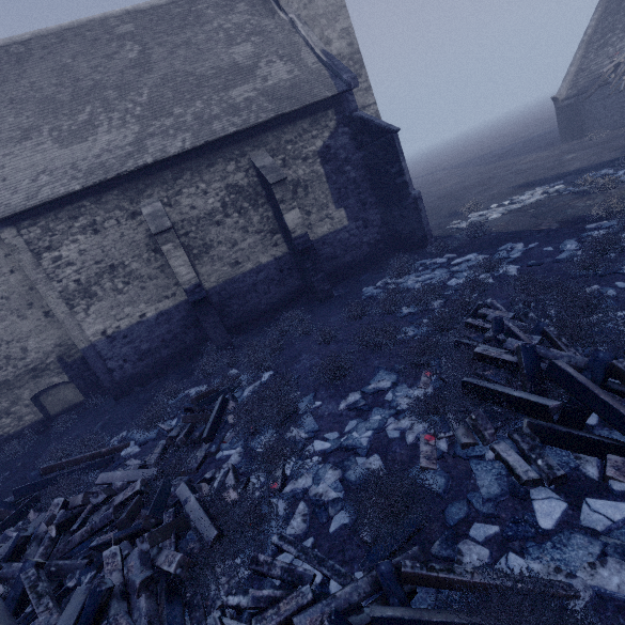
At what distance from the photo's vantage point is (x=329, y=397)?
7.27 metres

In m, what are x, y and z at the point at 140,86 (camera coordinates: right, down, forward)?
(-6.37, -8.39, 12.49)

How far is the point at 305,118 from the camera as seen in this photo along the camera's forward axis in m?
13.1

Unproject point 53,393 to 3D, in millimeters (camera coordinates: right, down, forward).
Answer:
(-9768, 3062, 12882)

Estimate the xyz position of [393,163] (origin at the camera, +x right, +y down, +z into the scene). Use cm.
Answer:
(322, -590, 1352)

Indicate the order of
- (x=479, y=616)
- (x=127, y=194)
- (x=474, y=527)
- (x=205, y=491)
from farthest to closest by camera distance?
(x=127, y=194), (x=205, y=491), (x=474, y=527), (x=479, y=616)

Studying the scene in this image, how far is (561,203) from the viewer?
41.8 feet

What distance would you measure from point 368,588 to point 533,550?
65.2 inches

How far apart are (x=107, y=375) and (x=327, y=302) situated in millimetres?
8473

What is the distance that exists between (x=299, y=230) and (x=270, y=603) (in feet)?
35.8

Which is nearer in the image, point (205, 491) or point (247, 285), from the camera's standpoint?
point (205, 491)

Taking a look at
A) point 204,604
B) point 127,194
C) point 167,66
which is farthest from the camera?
point 167,66

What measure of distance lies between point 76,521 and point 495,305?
908cm

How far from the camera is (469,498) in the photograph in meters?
4.11

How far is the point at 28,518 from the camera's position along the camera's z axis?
7161mm

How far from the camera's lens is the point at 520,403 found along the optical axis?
4.54 metres

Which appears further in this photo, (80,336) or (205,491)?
(80,336)

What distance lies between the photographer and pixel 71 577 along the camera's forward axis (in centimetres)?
535

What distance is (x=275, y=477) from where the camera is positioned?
562cm

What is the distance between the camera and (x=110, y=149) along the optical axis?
450 inches

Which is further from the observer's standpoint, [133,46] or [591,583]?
[133,46]

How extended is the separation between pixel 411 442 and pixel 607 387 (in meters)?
2.65

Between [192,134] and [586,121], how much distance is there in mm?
26311
